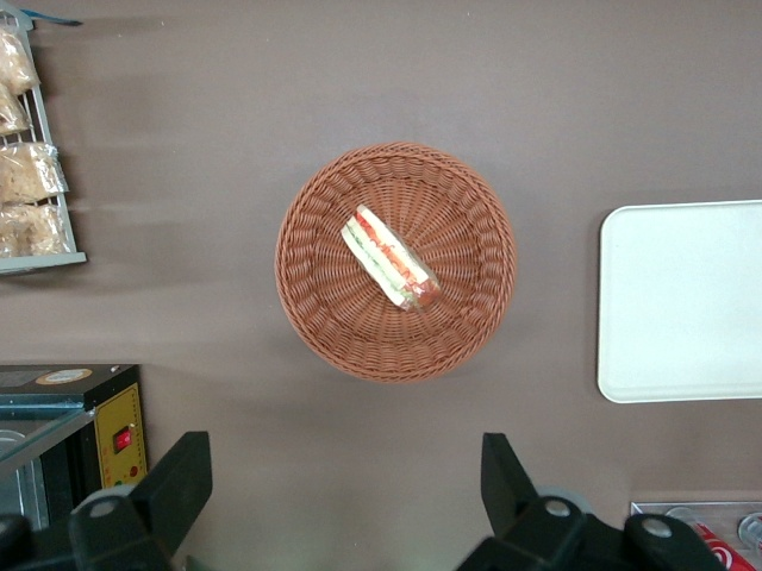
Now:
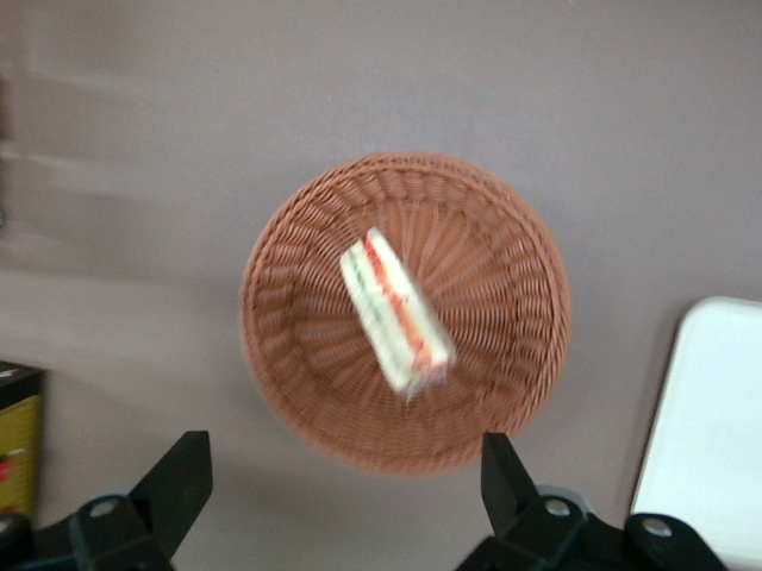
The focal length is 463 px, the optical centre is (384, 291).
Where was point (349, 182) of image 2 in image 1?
[336, 175]
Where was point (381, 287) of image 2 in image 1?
[374, 243]
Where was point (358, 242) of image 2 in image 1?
[352, 217]
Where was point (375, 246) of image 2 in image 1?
[364, 216]
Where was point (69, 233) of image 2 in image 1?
[138, 257]
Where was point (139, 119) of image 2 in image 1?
[175, 162]
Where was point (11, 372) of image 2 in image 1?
[115, 368]
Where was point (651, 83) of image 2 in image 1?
[540, 60]
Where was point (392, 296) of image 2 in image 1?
[383, 247]
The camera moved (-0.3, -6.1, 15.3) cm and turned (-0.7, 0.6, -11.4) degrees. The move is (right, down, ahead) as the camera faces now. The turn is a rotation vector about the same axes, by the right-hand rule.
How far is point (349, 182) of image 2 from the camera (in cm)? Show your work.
Same point in image 1: (336, 175)
Lens distortion: small
With the camera's turn undone = (336, 175) rotated by (0.7, -0.6, 11.4) degrees = (356, 161)
Shift in y = 161 − 182 = -21 px
Pixels from centre = 161 − 291 = -130 px
Depth = (focal length × move down − pixels from centre × move ahead) ÷ shift = (463 × (-6.1) − (-130) × 15.3) ÷ (-21) = (-2824.3 − (-1989)) ÷ (-21) = -835.3 ÷ (-21) = 39.8 cm
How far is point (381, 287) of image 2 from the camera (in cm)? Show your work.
Same point in image 1: (374, 243)
Lens distortion: small
With the camera's turn undone = (374, 243) rotated by (0.7, -0.6, 11.4) degrees = (379, 236)
Shift in y = 236 − 287 = -51 px
Pixels from centre = 236 − 291 = -55 px
Depth = (focal length × move down − pixels from centre × move ahead) ÷ shift = (463 × (-6.1) − (-55) × 15.3) ÷ (-51) = (-2824.3 − (-841.5)) ÷ (-51) = -1982.8 ÷ (-51) = 38.9 cm
